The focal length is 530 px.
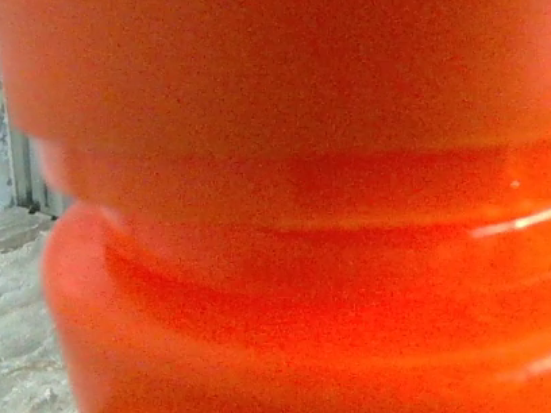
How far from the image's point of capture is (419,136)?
1.69 inches

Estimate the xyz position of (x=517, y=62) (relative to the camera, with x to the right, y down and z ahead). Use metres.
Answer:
(0.019, -0.012, 0.041)

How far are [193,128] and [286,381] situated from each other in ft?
0.07

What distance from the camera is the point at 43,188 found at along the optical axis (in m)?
0.74

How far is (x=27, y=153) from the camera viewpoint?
0.71 meters

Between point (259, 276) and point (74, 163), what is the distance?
20 millimetres

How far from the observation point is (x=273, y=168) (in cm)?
4.5

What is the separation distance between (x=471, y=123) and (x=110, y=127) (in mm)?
31

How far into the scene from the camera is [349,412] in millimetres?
44

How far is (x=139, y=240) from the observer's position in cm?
5.4

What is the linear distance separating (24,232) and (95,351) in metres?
0.67

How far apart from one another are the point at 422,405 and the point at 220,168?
2.7 cm

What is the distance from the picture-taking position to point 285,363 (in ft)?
0.15

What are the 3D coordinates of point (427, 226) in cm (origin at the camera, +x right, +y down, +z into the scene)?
(1.4, 0.2, 4.7)

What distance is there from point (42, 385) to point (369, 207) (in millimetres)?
526

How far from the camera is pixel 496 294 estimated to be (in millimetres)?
49

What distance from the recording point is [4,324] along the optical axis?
54.7cm

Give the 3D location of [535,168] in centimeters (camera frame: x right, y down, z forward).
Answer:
(2.3, -0.4, 4.5)
